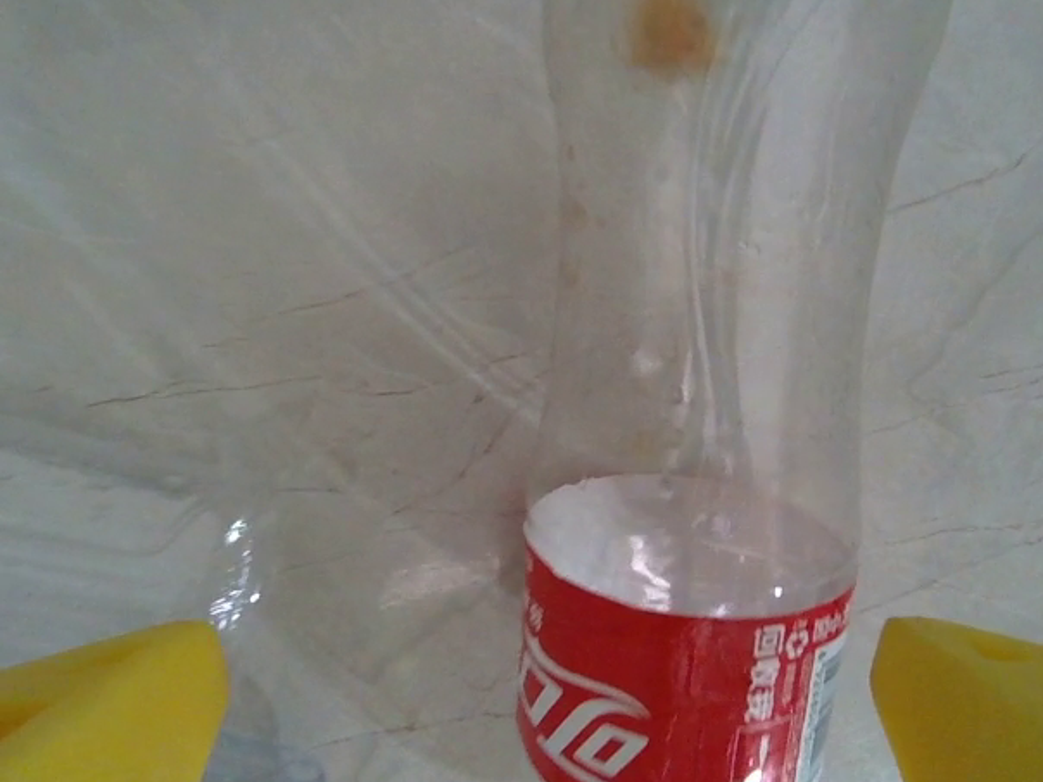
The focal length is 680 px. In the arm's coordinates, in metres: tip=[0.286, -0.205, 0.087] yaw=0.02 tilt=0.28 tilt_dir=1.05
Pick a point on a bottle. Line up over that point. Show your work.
Bottle: at (691, 675)
Where the gripper would land: (518, 548)
Error right in the image ~ 0.024 m
Error up in the image ~ -0.012 m
Image right, in the arm's axes = (cos(yaw), sin(yaw)) = (cos(0.02), sin(0.02)) = (1.000, 0.020)
Image up, in the arm's axes = (-sin(yaw), cos(yaw)) = (-0.020, 1.000)
Move = error right * image right + error up * image up = 0.024 * (1.000, 0.020) + (-0.012) * (-0.020, 1.000) = (0.024, -0.012) m
New position = tip + move = (0.286, -0.205) + (0.024, -0.012) = (0.310, -0.217) m
Distance to move = sqrt(0.024**2 + (-0.012)**2) = 0.027 m
Lined up before moving (within 0.02 m)? 0.027 >= 0.02, so no
